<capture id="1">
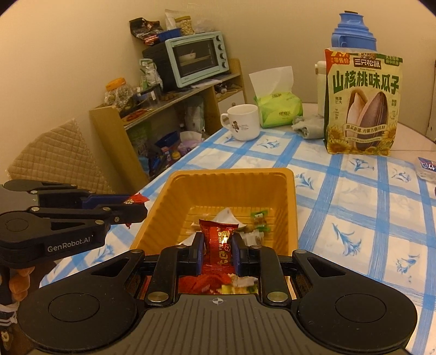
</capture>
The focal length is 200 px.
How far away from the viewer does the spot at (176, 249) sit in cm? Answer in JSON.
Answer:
{"estimate_cm": 9.1}
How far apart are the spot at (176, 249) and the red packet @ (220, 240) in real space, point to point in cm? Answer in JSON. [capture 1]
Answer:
{"estimate_cm": 5.3}
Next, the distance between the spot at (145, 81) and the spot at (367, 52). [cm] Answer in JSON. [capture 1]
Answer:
{"estimate_cm": 113.7}
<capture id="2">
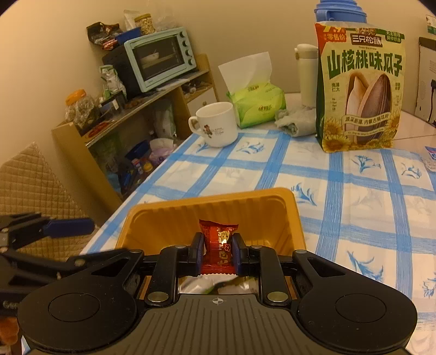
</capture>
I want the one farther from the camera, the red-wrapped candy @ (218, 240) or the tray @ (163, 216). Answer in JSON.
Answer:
{"estimate": "tray"}
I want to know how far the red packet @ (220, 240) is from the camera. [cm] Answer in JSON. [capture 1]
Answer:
{"estimate_cm": 13.9}
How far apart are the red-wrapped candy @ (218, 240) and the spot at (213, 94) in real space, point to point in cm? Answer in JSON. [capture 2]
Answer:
{"estimate_cm": 123.4}
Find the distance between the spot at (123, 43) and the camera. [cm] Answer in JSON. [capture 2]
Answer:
{"estimate_cm": 70.2}
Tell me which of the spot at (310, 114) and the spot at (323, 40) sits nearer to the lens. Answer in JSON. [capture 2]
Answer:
{"estimate": "spot at (323, 40)"}
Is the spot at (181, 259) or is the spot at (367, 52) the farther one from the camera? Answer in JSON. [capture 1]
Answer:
{"estimate": "spot at (367, 52)"}
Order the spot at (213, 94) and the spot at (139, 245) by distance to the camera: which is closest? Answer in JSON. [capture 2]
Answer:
{"estimate": "spot at (139, 245)"}
